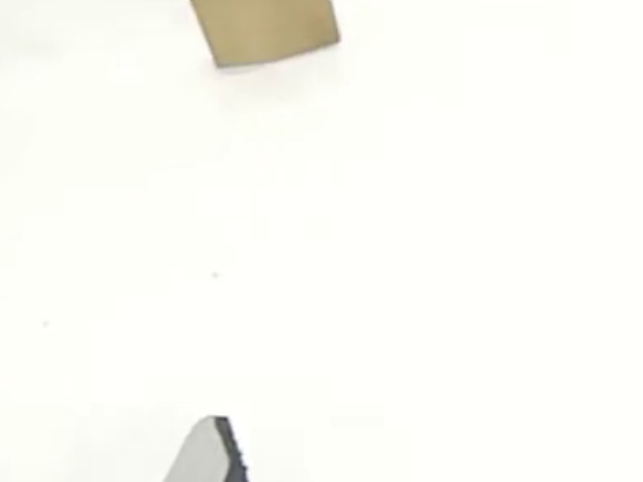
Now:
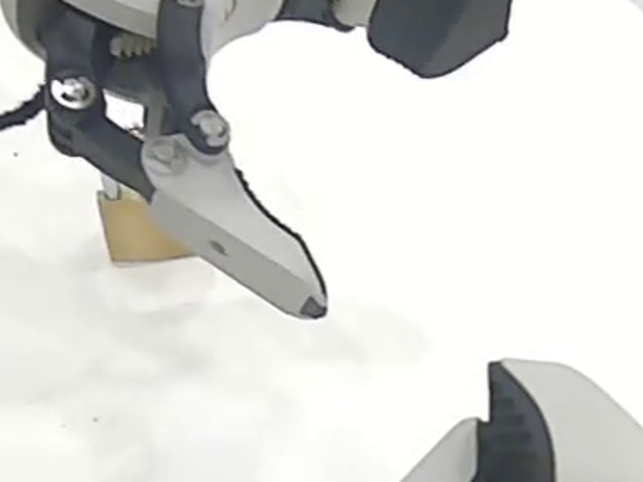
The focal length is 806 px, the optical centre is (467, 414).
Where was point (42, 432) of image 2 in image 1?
[155, 295]
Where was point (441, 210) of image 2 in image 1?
out of view
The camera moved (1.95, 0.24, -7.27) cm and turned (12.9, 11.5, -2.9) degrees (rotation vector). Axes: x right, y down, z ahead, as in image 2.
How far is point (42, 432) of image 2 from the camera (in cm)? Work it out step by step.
In image 1: (155, 295)
Lens distortion: too large to triangulate
Depth ≈ 28.6 cm
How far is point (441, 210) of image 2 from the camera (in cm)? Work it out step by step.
In image 1: out of view, so can't triangulate
Depth ≈ 40.8 cm
